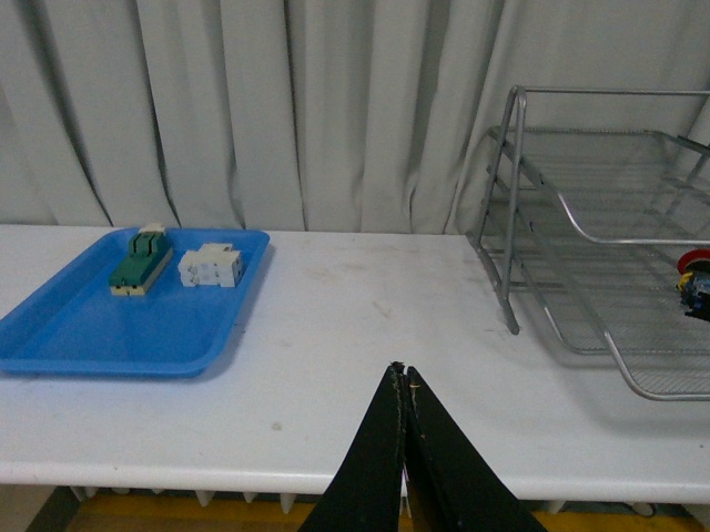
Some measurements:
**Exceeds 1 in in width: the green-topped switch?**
Yes

